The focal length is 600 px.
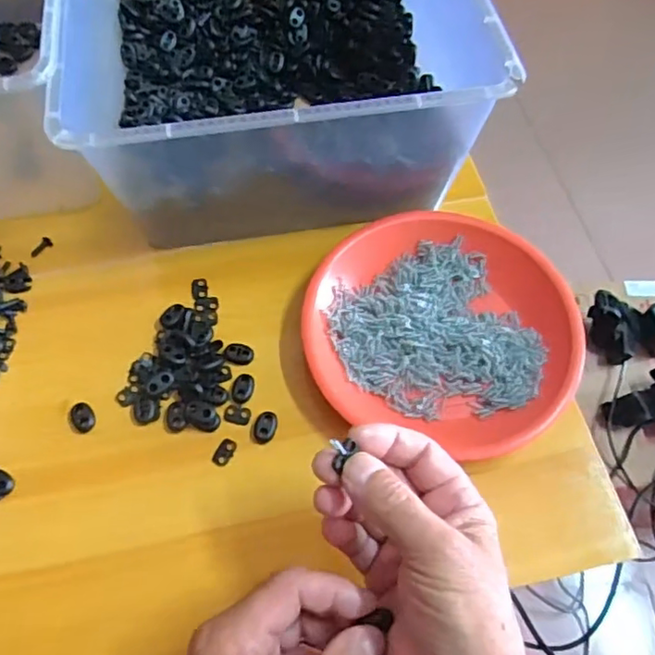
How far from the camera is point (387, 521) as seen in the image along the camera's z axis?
276mm

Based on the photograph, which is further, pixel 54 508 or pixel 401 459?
pixel 54 508

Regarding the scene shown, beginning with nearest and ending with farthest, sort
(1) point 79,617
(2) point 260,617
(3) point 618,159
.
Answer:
(2) point 260,617 → (1) point 79,617 → (3) point 618,159

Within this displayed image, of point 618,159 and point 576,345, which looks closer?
point 576,345

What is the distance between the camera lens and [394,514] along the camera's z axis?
27.6cm

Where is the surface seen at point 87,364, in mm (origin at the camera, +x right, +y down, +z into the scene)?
(-176, 27, 444)

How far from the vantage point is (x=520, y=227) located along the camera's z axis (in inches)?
50.60

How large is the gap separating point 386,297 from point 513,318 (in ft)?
0.321

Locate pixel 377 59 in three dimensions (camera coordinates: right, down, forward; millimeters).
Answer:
(46, -247, 556)

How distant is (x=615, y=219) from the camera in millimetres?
1866

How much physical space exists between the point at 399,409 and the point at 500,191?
102.1 centimetres

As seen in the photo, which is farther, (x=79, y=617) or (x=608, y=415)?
(x=608, y=415)

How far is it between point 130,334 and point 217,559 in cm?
17.6

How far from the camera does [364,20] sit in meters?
0.565

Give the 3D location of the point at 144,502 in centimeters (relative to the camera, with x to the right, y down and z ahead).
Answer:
(-11.9, 11.4, 39.3)

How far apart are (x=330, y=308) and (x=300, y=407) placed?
0.076 m

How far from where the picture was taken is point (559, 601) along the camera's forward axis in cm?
80.9

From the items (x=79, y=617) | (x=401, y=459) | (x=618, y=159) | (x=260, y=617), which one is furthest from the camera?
(x=618, y=159)

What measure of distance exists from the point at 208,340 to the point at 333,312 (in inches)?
3.72

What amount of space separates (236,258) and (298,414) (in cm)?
14.1

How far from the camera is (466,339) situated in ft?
1.437

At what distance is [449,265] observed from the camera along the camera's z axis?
472 mm

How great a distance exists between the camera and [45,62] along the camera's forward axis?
38.3 cm
